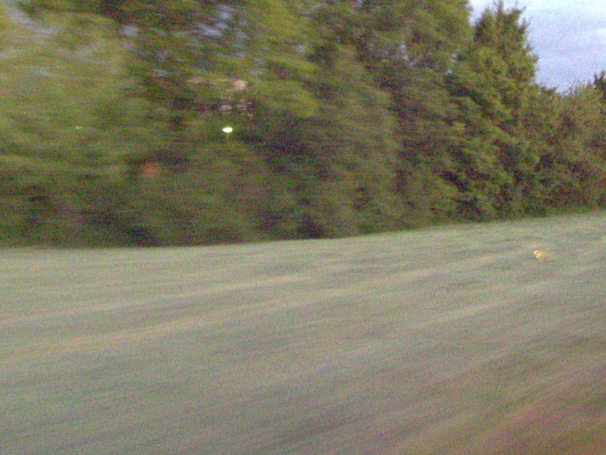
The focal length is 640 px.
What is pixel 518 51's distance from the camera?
34.2 m

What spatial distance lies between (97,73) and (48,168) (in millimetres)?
3805

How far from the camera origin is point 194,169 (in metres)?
20.0

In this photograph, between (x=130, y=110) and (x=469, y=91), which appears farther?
(x=469, y=91)

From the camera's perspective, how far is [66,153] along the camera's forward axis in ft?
57.2

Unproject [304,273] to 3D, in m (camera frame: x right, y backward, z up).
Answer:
(0.02, -10.56, -0.71)

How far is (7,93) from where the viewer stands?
1855 cm

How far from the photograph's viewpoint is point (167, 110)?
2264 centimetres

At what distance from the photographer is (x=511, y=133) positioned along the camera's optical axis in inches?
1186

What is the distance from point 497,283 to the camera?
30.3 feet

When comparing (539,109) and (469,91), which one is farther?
(539,109)

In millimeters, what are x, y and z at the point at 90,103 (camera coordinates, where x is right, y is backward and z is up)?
(-6179, -18451, 3452)

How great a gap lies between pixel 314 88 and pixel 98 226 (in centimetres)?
942

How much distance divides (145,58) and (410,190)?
39.7 ft

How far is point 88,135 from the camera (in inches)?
749

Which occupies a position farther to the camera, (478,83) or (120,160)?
(478,83)

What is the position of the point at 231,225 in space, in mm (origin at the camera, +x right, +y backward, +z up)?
(-2139, -19132, 71)

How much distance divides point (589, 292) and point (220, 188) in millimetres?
12322

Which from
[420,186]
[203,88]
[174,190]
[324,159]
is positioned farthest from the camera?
[420,186]

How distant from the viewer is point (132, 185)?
2038 centimetres

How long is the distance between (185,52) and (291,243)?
9883 mm

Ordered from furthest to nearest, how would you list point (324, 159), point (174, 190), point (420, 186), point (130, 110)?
point (420, 186)
point (324, 159)
point (130, 110)
point (174, 190)

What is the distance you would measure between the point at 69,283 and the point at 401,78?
22747mm
